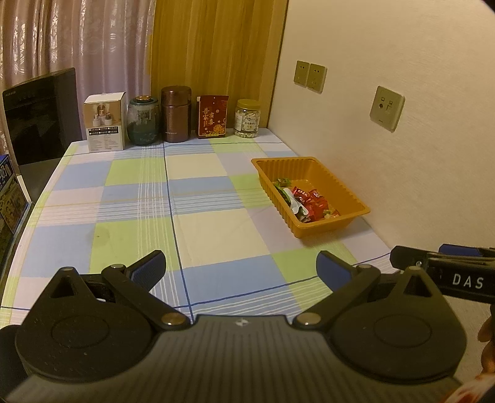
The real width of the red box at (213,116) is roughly eleven centimetres.
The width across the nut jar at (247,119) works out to ten centimetres.
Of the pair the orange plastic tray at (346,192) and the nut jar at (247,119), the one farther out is the nut jar.
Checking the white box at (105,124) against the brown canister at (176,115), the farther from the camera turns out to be the brown canister.
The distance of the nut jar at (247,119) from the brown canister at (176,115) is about twenty-seven centimetres.
